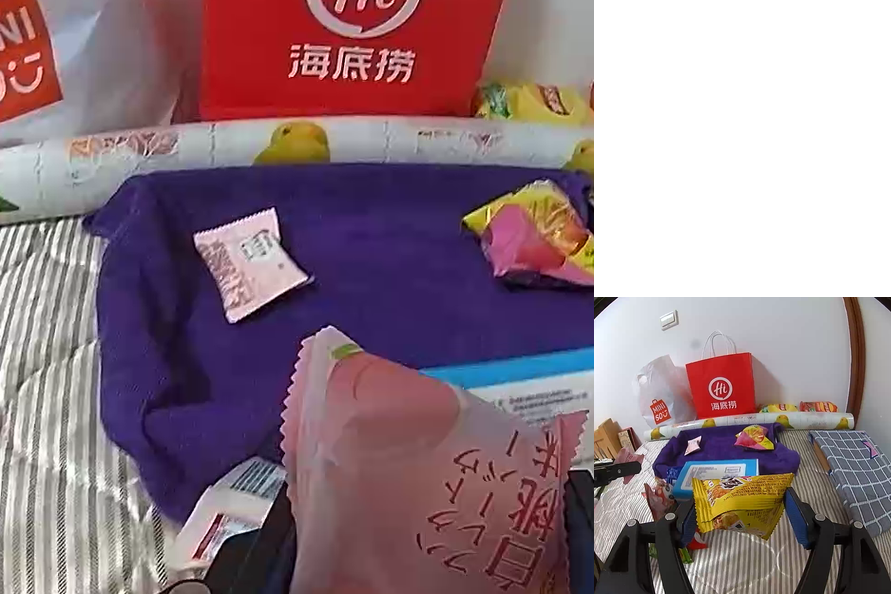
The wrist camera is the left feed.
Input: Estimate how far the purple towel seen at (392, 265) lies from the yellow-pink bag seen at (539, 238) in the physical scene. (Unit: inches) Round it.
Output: Roughly 4 inches
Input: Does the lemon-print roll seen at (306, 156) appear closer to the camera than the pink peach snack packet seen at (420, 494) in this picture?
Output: No
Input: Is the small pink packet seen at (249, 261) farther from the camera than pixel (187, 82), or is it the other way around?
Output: Pixel (187, 82)
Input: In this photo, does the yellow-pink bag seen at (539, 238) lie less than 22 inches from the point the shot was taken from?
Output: Yes
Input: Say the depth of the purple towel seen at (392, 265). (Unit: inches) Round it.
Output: Roughly 15 inches
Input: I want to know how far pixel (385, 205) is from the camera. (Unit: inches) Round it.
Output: Roughly 16 inches
